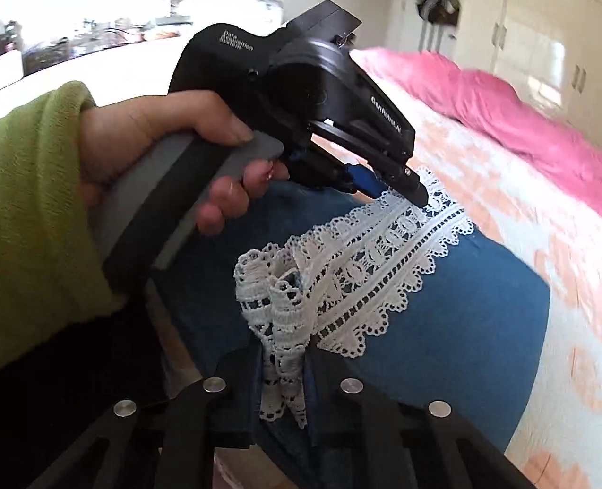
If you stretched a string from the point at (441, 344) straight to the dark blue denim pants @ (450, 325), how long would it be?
0.015 m.
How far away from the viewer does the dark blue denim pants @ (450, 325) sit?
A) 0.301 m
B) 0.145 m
B
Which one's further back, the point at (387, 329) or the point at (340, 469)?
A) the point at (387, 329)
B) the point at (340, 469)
A
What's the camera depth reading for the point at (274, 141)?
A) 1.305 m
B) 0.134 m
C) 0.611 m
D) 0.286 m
B
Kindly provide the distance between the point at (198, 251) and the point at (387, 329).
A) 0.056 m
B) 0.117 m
B
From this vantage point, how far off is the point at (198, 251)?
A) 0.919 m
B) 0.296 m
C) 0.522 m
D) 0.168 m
D
